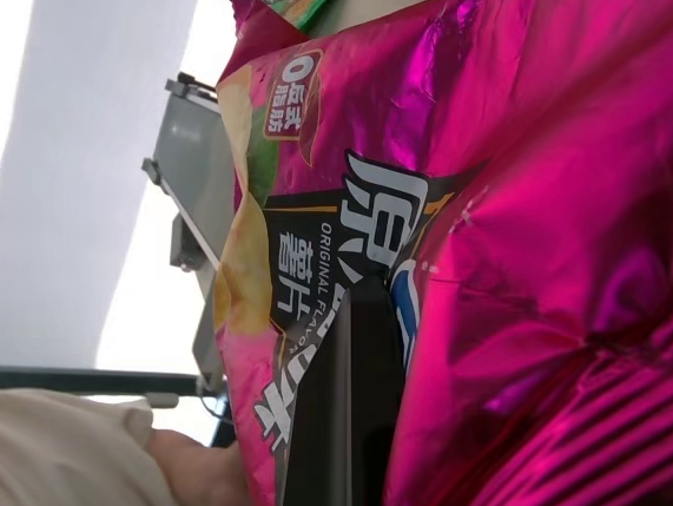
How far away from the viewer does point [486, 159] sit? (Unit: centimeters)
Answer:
6.9 centimeters from the camera.
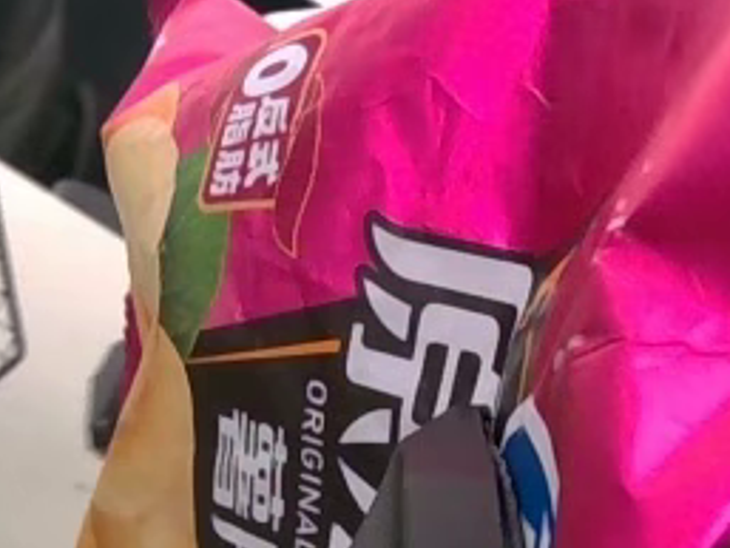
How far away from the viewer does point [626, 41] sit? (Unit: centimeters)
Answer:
9.4 centimeters from the camera.
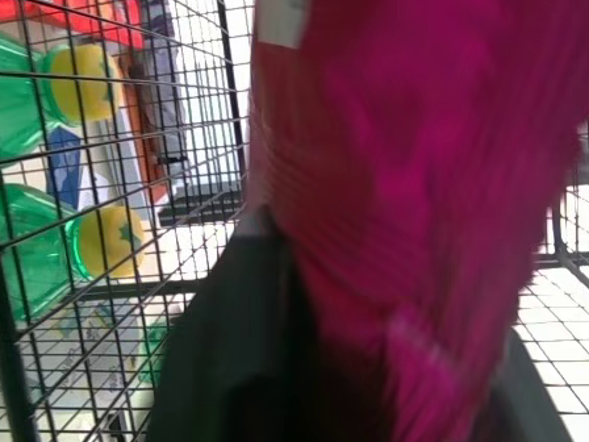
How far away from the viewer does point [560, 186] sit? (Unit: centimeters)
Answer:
6.6 centimeters from the camera.
